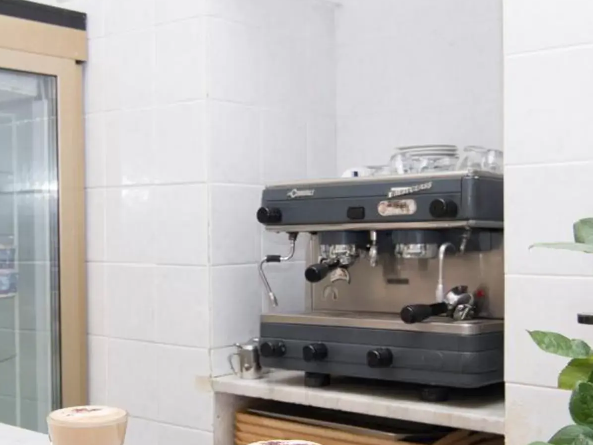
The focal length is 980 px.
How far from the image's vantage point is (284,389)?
110 inches

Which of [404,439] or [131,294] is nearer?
[404,439]

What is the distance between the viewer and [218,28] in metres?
3.02

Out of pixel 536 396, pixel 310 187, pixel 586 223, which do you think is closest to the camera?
pixel 586 223

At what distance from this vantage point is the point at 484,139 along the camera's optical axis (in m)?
3.09

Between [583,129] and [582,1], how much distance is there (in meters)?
0.29

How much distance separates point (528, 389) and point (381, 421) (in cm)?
57

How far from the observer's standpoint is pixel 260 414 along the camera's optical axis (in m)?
2.97

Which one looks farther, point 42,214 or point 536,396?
point 42,214

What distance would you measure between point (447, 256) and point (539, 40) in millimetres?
716

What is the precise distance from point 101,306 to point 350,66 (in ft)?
3.90

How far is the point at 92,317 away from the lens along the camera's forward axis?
335cm

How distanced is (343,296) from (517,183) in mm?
805

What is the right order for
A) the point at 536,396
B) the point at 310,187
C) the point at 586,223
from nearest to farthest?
the point at 586,223, the point at 536,396, the point at 310,187

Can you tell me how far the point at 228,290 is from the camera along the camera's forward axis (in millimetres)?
3033

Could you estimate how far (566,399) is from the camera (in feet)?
7.33

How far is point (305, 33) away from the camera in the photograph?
3361mm

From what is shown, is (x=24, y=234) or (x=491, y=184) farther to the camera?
(x=24, y=234)

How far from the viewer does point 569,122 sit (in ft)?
7.39

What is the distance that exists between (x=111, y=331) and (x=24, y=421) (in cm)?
43

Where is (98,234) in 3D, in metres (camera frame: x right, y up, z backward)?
(-0.67, -0.04, -3.32)

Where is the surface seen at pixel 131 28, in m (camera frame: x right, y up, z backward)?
(-0.53, 0.62, -3.21)

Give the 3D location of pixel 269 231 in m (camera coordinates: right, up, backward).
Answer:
(-0.09, -0.03, -3.19)
